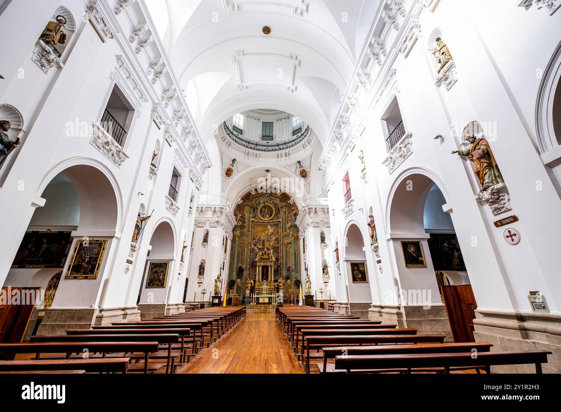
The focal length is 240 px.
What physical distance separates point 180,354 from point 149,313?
6.49 metres

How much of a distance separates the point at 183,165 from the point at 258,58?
20.8 ft

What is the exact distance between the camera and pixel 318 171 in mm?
20016

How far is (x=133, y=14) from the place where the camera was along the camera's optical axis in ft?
20.1

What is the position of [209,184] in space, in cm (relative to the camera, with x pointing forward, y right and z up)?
(1928, -584, 175)

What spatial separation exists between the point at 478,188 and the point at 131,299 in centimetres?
835

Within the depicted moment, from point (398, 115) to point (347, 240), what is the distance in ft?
16.9

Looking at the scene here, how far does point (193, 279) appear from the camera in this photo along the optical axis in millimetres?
16672

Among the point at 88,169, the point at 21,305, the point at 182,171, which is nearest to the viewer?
the point at 88,169

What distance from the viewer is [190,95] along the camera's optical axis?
11.3 m

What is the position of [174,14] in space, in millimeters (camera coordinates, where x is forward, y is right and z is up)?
(8266, -3730, 6712)

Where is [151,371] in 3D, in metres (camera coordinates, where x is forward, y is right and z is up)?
(3.07, -1.68, -2.16)

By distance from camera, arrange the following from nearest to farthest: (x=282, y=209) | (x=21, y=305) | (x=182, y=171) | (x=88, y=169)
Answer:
(x=88, y=169) → (x=21, y=305) → (x=182, y=171) → (x=282, y=209)

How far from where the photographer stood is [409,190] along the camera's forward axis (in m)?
6.02

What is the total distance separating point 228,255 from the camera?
2205 centimetres

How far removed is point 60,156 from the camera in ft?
13.9

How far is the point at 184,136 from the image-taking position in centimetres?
1002

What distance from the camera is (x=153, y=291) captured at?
898 cm

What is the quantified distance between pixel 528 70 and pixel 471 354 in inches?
138

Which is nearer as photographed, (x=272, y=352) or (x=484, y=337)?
(x=484, y=337)

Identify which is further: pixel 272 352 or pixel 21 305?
pixel 21 305

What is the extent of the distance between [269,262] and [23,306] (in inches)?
713

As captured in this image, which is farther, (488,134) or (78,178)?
(78,178)
